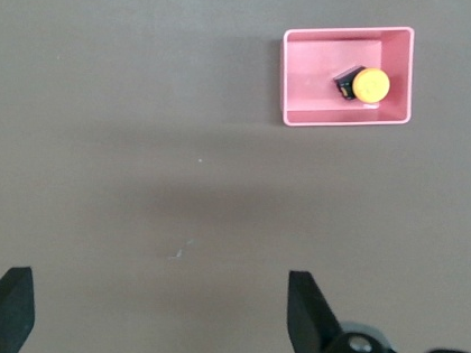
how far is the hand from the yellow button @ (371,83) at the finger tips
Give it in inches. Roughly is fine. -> around 15 in
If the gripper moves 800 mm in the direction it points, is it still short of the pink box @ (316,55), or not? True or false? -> false
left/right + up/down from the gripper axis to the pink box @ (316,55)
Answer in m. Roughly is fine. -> 0.17 m right, then 0.10 m up
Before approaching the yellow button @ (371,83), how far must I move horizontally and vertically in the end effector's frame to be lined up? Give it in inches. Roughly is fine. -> 8 in right, then 3 in up
